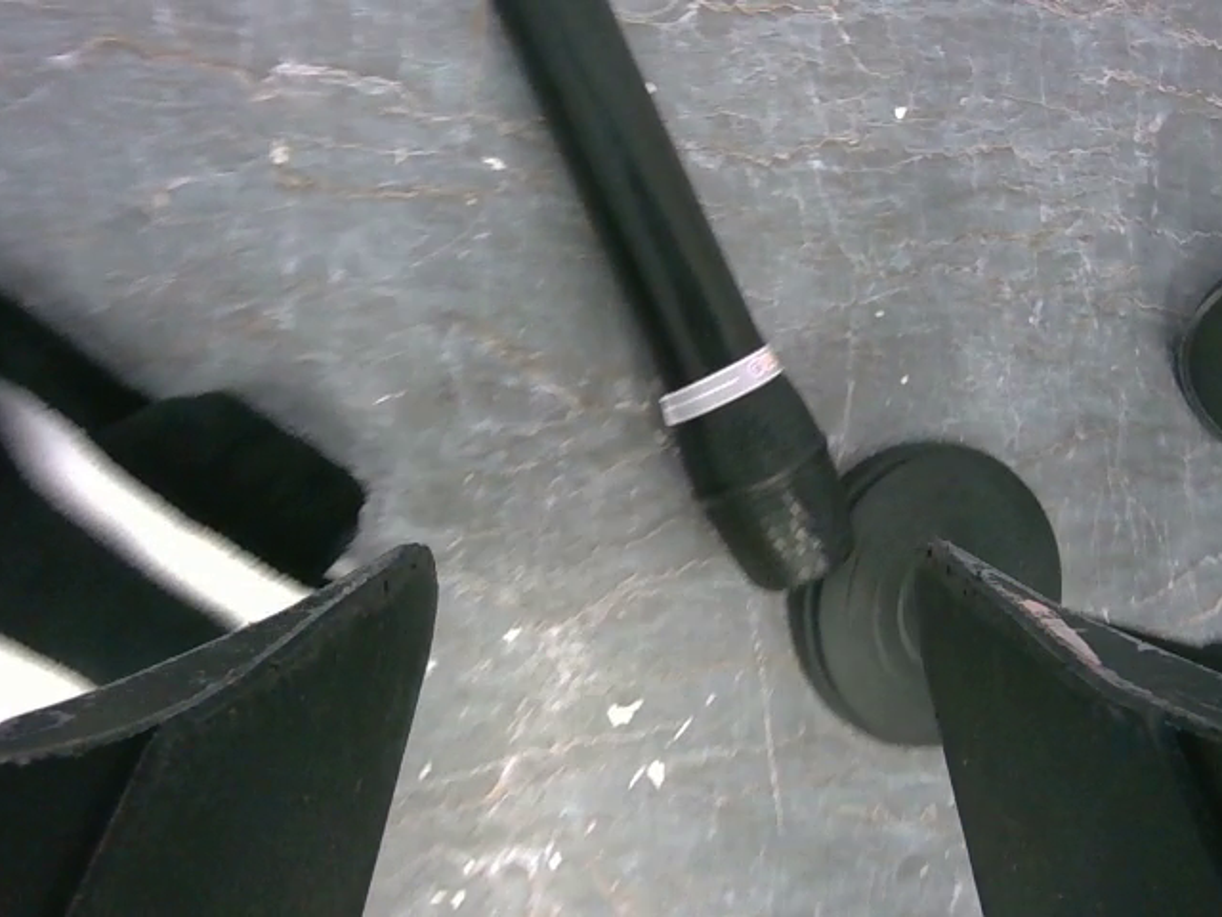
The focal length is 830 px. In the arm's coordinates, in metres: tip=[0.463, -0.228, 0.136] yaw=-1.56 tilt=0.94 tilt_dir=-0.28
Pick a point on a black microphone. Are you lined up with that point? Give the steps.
Black microphone: at (661, 287)
Where the gripper would land if it went straight down: (539, 521)
Gap right in the picture ~ 0.030 m
Gap up in the picture ~ 0.070 m
Picture right, in the arm's axes = (cos(yaw), sin(yaw)) = (cos(-1.56), sin(-1.56)) = (0.011, -1.000)
Picture up, in the arm's axes = (-sin(yaw), cos(yaw)) = (1.000, 0.011)
Move = gap right * picture right + gap up * picture up = 0.030 * (0.011, -1.000) + 0.070 * (1.000, 0.011) = (0.070, -0.029) m
Goal = tip + move = (0.463, -0.228) + (0.070, -0.029) = (0.533, -0.257) m
Distance to move = sqrt(0.070**2 + (-0.029)**2) = 0.076 m
Lined up (within 0.02 m)? 0.076 >= 0.02, so no
